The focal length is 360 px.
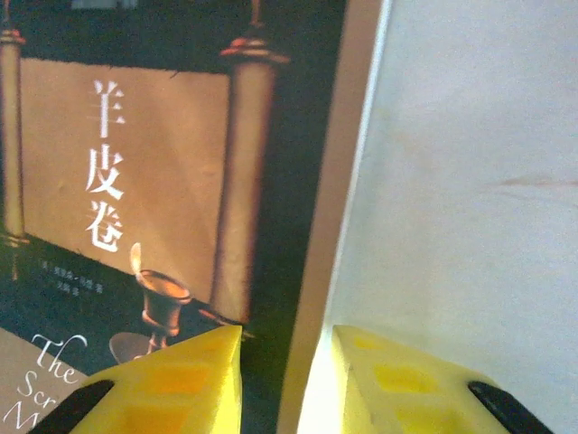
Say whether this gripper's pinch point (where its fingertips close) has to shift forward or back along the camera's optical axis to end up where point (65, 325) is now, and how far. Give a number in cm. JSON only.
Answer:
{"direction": "forward", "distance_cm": 2.3}

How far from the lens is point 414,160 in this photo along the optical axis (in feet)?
0.246

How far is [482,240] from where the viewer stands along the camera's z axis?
72mm

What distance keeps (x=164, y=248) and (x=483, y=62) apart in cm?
8.2

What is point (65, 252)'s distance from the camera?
4.35 inches

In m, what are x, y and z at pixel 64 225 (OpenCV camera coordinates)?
(-0.069, 0.003, 0.108)

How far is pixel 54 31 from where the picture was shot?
3.80 inches

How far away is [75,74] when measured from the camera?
9.6 centimetres

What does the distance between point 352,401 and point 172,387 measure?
35mm

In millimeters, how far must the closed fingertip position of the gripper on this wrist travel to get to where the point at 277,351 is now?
10

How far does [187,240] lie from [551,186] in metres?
0.078

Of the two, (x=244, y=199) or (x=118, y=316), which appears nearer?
(x=244, y=199)

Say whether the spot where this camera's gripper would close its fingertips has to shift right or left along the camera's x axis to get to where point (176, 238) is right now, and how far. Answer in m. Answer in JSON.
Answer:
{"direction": "left", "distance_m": 0.029}

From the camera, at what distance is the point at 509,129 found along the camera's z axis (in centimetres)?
6.7

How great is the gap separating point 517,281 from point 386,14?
0.194ft

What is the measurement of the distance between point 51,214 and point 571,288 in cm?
13.6

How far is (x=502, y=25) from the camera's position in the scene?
65 millimetres

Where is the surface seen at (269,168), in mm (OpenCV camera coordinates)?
(-4, -10, 76)

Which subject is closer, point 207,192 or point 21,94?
point 207,192

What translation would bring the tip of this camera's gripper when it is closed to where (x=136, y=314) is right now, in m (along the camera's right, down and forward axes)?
(-0.044, -0.006, 0.006)

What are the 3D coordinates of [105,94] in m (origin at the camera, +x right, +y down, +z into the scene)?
(-0.048, -0.032, 0.092)

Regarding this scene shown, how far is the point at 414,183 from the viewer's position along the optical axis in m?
0.076

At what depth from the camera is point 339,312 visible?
8.5cm

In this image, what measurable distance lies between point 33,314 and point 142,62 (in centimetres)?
9.9

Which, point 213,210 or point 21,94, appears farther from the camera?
point 21,94
